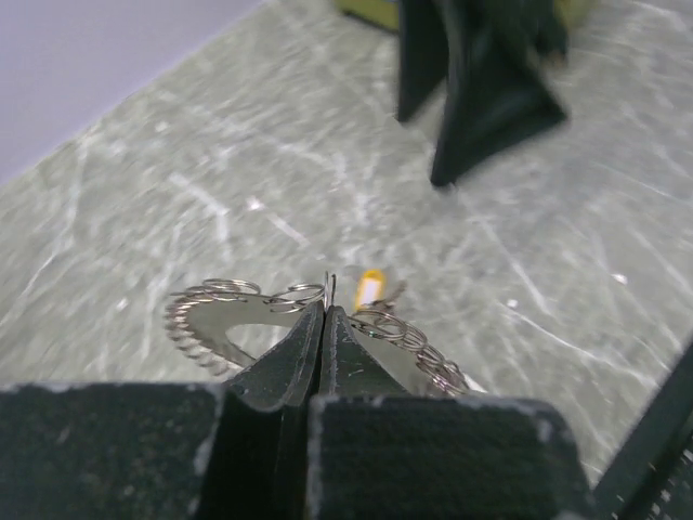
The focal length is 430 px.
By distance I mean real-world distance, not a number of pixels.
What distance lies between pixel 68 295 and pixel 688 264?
0.634 meters

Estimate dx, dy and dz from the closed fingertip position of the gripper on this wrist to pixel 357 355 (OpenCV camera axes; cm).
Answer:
(0.9, 0.3, -5.4)

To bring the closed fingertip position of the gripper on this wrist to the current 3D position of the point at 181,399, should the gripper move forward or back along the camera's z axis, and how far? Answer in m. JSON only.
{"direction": "back", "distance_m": 0.116}

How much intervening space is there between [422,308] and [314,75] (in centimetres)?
36.1

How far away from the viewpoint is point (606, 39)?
0.550 m

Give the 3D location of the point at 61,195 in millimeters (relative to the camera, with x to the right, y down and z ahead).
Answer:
(-356, -84, 526)

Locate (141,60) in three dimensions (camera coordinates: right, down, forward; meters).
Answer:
(-0.285, -0.283, 0.587)

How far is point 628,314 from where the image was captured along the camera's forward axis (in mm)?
387

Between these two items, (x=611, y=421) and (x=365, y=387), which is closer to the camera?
(x=365, y=387)

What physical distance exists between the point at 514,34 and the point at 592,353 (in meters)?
0.305

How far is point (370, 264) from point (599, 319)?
0.720 feet

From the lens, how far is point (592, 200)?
0.444m

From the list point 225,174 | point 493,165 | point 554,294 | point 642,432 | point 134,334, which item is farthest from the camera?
point 225,174

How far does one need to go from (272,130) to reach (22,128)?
0.314 m

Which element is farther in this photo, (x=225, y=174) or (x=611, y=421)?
(x=225, y=174)

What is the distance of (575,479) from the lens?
1.17 inches

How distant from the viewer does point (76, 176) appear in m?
0.538

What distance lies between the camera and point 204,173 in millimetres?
516

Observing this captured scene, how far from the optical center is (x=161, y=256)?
469 millimetres

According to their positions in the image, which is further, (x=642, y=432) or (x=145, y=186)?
(x=145, y=186)

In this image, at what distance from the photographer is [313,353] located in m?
0.098

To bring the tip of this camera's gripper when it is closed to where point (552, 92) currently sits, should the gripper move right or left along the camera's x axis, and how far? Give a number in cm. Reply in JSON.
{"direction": "right", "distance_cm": 10.5}

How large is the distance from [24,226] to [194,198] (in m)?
0.214

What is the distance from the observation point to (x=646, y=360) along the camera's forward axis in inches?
14.45

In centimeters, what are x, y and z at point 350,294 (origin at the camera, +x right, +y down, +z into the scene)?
(0.5, 3.1, 42.5)

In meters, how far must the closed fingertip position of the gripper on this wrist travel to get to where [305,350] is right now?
0.050

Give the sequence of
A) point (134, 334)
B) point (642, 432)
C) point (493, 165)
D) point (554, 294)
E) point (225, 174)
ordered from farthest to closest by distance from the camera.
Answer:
point (225, 174)
point (493, 165)
point (134, 334)
point (554, 294)
point (642, 432)
